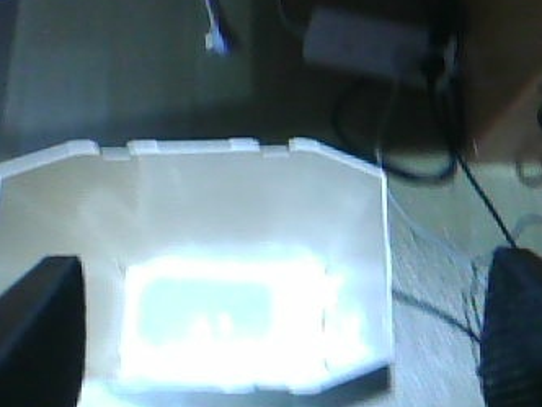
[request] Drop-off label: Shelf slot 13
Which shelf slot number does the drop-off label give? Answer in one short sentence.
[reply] The label gives shelf slot 13.
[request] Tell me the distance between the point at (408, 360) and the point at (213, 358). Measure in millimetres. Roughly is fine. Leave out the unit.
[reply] 255
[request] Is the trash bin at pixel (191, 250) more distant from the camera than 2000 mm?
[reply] nope
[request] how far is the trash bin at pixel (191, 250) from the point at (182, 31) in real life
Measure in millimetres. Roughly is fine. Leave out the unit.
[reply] 402
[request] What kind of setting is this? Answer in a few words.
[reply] Indoors, with cables lying around
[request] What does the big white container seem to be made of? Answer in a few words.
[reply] Smooth, rigid plastic
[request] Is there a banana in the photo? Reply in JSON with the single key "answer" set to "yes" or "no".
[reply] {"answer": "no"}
